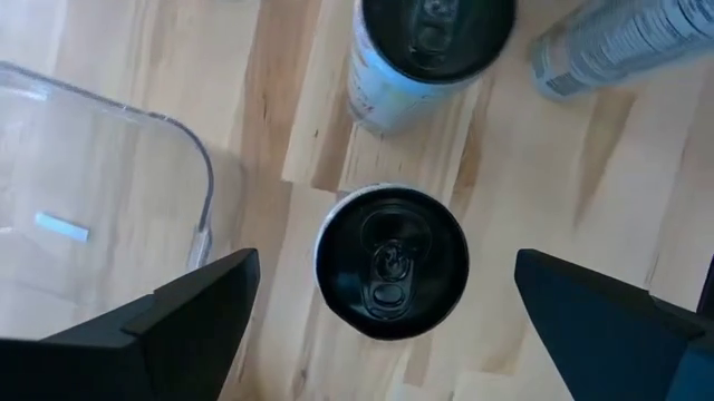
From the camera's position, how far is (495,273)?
0.291 meters

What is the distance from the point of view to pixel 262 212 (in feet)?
0.910

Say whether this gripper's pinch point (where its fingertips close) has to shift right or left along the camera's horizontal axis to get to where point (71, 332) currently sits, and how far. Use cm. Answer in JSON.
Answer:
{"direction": "left", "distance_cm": 5.8}

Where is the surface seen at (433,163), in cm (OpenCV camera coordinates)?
(5.8, -3.1, 28.1)

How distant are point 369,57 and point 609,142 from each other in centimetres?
25.4

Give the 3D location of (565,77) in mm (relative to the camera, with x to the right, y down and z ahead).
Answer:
(141, -87, 246)

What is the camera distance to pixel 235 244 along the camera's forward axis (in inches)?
10.96

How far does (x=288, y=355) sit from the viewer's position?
0.288 m

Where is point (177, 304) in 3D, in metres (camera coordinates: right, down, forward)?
(-0.034, 0.019, 0.068)

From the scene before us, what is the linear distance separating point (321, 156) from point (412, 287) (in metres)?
0.171

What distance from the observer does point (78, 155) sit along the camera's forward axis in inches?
10.51

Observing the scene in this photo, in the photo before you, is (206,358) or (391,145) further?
(391,145)

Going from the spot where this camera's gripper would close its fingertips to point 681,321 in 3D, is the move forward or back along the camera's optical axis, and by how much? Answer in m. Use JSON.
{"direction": "back", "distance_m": 0.046}

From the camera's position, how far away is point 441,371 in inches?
11.62

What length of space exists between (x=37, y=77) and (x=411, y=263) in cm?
30.9

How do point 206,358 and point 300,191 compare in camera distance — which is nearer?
point 206,358

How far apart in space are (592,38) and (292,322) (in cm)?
27.8

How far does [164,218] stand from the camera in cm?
27.4

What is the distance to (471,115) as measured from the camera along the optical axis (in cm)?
28.0

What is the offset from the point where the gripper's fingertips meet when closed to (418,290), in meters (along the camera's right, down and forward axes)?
(0.011, 0.011, 0.017)

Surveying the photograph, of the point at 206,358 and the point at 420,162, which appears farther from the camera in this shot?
the point at 420,162

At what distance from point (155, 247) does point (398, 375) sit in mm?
217

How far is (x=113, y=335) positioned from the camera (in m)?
0.057

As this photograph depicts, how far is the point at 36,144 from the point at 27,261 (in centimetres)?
8.9

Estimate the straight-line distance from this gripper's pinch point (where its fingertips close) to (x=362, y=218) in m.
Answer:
0.022
